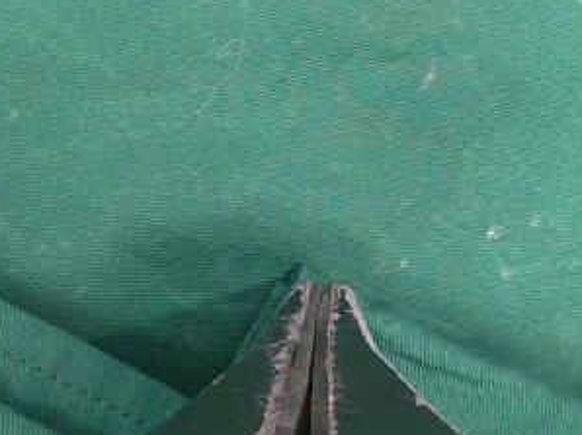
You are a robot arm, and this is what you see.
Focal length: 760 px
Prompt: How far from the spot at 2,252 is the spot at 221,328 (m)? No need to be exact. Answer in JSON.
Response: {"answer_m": 0.04}

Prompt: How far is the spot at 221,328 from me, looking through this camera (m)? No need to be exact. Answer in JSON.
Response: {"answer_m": 0.15}

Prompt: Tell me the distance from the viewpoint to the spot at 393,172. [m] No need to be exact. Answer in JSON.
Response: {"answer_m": 0.15}

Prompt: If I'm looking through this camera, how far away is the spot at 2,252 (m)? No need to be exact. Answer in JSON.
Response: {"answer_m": 0.13}

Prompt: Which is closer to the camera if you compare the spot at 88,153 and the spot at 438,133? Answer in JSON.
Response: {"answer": "spot at 88,153"}

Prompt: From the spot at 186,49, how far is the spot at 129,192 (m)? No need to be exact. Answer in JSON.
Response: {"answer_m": 0.03}

